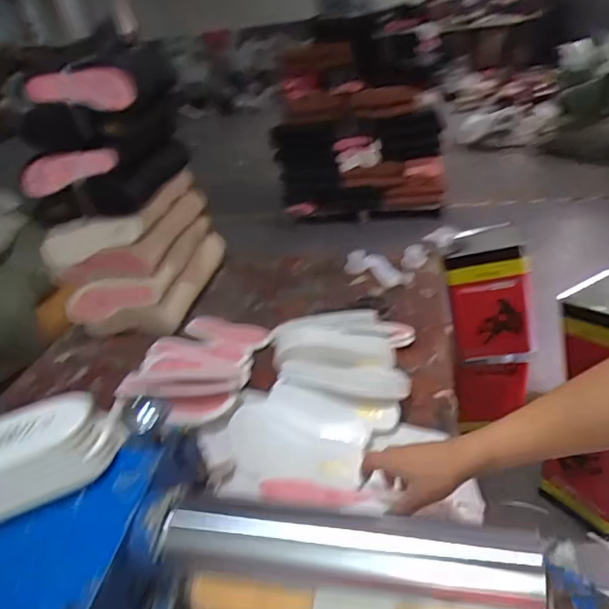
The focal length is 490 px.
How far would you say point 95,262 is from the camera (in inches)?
40.94

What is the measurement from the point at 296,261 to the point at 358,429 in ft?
2.205

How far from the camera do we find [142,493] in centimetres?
36.3

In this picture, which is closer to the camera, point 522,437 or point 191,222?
point 522,437

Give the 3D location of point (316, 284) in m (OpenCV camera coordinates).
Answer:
(0.031, -0.050, 1.229)

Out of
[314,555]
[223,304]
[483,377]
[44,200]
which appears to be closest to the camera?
[314,555]

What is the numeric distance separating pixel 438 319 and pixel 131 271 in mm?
680

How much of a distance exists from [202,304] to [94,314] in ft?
0.788

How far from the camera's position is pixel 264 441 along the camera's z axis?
0.780m

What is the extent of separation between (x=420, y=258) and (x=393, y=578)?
1059mm

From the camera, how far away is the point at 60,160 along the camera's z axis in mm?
931

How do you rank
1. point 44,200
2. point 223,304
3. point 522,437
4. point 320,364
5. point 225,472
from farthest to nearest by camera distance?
1. point 223,304
2. point 44,200
3. point 320,364
4. point 225,472
5. point 522,437

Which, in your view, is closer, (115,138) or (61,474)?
(61,474)

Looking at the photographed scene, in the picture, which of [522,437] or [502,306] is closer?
[522,437]

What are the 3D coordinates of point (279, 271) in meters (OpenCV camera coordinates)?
(-0.066, -0.087, 1.282)

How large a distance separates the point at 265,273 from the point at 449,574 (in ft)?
3.282

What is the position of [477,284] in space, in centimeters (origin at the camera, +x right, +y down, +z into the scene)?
(50.4, -5.8, 142.5)

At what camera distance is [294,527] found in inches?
13.33

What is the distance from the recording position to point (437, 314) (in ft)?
3.612

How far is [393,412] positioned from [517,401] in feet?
3.285

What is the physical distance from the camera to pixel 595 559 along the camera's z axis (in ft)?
4.454

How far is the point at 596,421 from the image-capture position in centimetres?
42.9

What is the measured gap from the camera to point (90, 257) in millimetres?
1035
